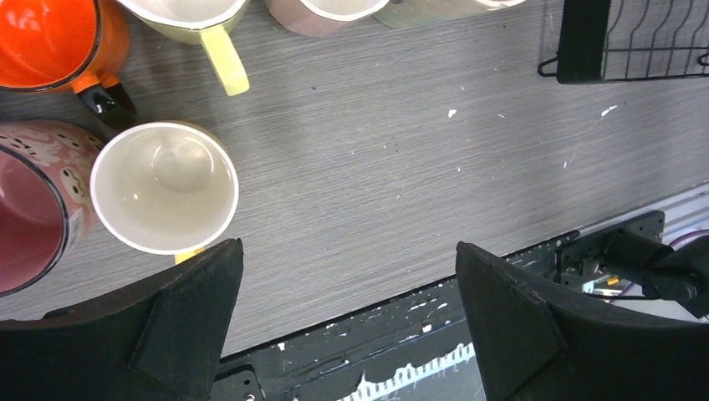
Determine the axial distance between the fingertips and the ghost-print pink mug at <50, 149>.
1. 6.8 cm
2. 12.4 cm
1
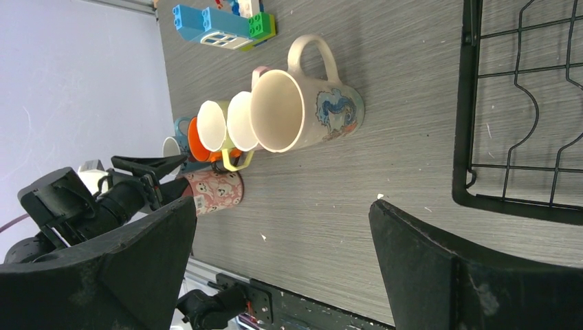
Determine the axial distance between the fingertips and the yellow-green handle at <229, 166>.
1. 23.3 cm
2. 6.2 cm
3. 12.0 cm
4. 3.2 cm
1
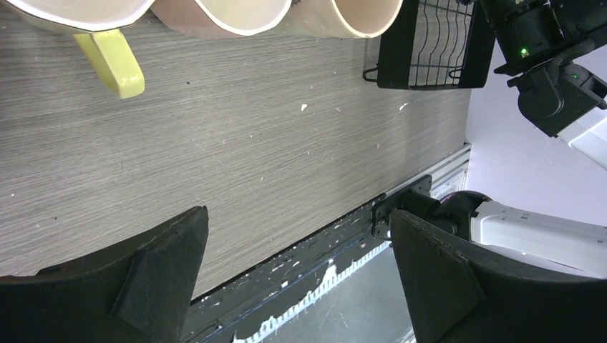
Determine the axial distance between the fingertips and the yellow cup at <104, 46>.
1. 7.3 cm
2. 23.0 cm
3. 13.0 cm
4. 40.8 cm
1
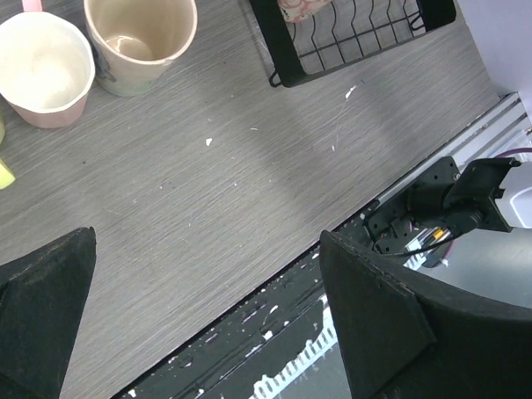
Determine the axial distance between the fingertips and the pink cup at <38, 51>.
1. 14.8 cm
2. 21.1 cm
2
